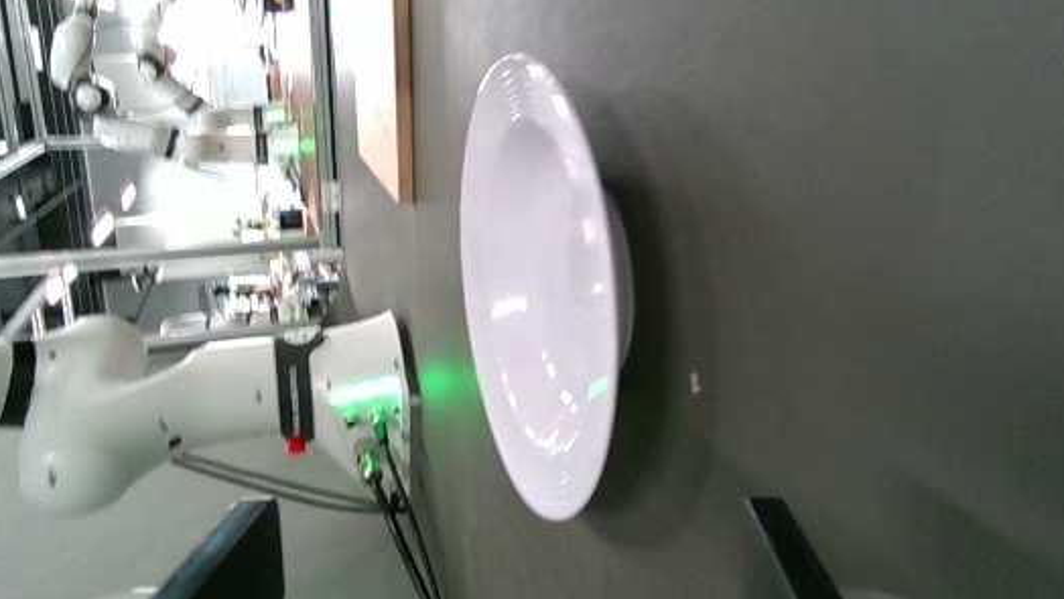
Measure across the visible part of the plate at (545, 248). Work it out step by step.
True span ≈ 19.5 cm
Opposite edges: (530, 58), (563, 518)
Span in pixels = √((563 − 530)² + (518 − 58)²) = 461 px
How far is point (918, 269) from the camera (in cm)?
19.0
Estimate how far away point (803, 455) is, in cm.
23.6
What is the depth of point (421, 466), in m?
0.857
